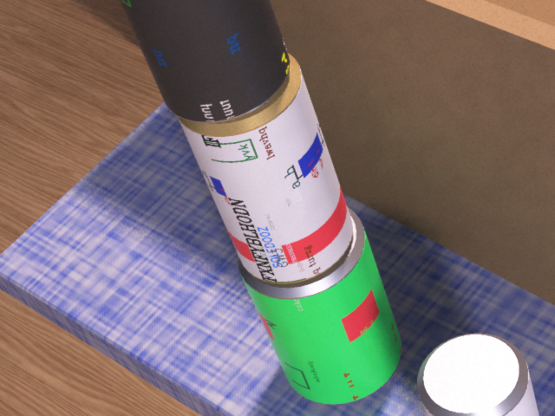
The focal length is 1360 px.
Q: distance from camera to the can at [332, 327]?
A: 76 centimeters
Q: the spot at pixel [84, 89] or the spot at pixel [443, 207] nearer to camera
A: the spot at pixel [443, 207]
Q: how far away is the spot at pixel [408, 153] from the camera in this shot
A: 83 centimeters
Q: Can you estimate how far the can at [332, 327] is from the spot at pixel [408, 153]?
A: 13 centimeters
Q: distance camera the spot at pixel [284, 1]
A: 81 centimeters
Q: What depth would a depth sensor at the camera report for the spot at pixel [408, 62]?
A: 76 centimeters
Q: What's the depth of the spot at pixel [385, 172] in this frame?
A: 87 centimeters
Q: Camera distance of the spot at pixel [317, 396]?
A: 81 centimeters
